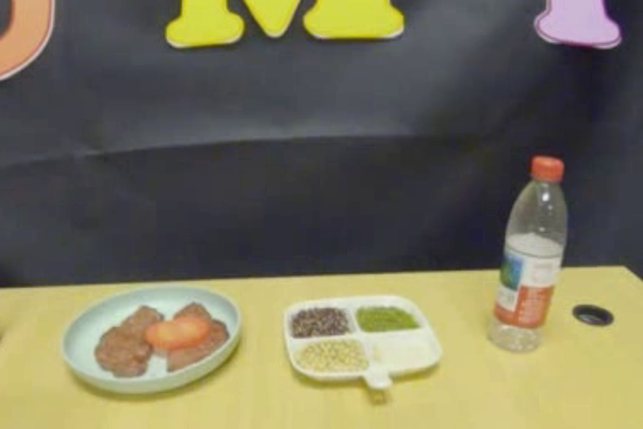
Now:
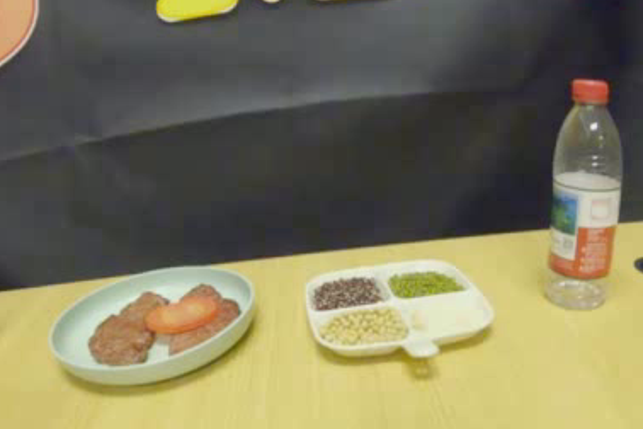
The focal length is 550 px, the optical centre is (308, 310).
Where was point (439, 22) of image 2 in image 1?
[427, 68]
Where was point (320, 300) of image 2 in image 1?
[296, 327]
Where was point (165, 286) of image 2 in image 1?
[160, 302]
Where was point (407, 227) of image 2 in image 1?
[378, 255]
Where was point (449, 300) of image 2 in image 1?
[406, 336]
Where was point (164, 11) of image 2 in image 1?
[172, 36]
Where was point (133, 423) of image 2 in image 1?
[137, 427]
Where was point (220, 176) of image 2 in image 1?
[211, 196]
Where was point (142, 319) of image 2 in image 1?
[141, 332]
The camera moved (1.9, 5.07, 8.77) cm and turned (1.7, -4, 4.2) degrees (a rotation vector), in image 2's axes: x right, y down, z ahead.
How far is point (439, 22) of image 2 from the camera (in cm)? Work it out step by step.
Same point in image 1: (427, 68)
Lens distortion: too large to triangulate
Depth: about 65.6 cm
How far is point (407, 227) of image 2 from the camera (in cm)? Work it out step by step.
Same point in image 1: (378, 255)
Lens distortion: too large to triangulate
Depth: about 79.4 cm
